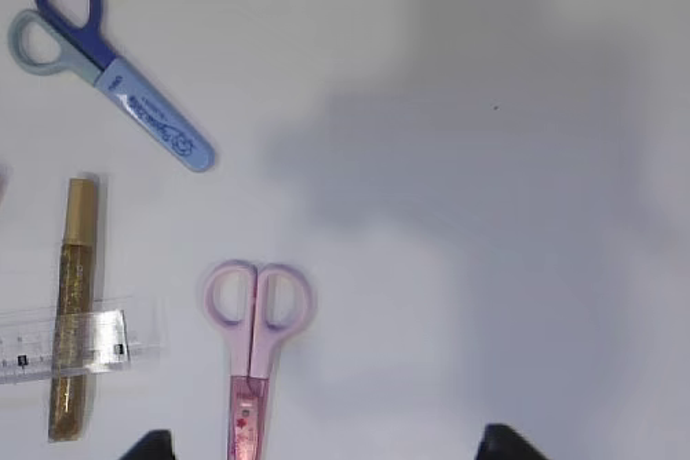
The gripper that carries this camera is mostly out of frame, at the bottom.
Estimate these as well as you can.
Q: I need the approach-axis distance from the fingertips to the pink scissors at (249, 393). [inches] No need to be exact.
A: approx. 7 inches
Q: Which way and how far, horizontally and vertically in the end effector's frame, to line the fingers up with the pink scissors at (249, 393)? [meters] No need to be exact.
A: left 0.03 meters, then down 0.10 meters
